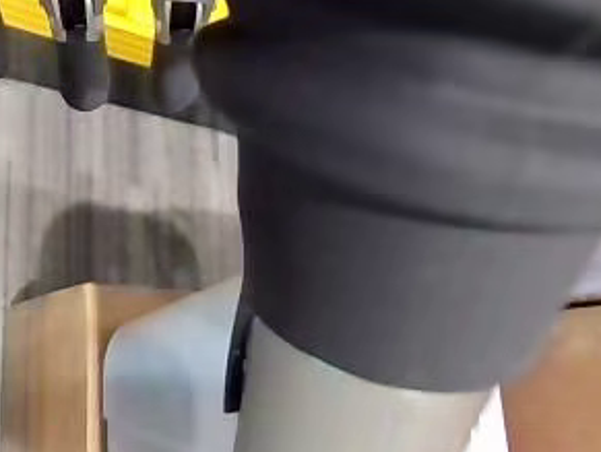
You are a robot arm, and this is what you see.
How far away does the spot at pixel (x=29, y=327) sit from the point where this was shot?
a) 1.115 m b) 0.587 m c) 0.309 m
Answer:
b
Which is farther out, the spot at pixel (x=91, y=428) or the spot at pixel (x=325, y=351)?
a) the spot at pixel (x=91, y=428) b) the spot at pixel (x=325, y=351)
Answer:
a
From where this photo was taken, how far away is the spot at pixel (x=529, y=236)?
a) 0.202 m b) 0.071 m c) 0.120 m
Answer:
b
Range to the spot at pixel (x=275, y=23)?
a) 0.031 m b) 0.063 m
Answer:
b
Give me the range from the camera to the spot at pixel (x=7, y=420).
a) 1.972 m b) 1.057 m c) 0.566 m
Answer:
c
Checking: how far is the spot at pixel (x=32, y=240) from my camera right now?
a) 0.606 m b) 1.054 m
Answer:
a
